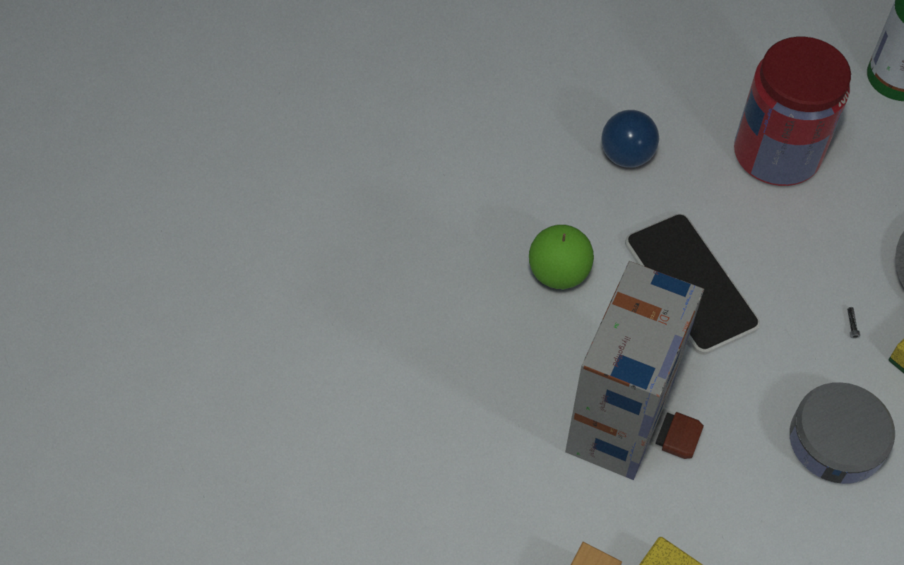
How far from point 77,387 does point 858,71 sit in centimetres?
85.0

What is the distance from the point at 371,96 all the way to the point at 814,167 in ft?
1.483

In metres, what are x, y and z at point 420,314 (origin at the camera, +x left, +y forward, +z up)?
(0.029, 1.245, -0.030)

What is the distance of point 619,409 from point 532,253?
0.221 m

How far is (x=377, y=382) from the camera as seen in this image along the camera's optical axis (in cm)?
120.8

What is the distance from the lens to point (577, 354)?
1.223 m

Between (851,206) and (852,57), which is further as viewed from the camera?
(852,57)

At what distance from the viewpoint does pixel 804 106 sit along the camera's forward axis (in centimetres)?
121.4

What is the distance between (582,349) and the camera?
122.6cm

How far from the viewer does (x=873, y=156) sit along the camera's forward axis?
134.1 centimetres

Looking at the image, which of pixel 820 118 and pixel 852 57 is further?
pixel 852 57

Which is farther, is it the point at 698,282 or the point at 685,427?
the point at 698,282

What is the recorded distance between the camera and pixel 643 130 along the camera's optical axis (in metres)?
1.289

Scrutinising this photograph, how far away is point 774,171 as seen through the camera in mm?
1297

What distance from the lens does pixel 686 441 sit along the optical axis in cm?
116.6

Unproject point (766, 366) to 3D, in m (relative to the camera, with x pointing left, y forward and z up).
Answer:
(-0.288, 1.218, -0.077)

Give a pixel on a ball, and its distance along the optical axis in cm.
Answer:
[630,138], 128.8 cm

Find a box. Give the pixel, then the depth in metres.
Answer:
(631, 369), 1.029 metres

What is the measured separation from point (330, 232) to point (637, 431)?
1.252ft
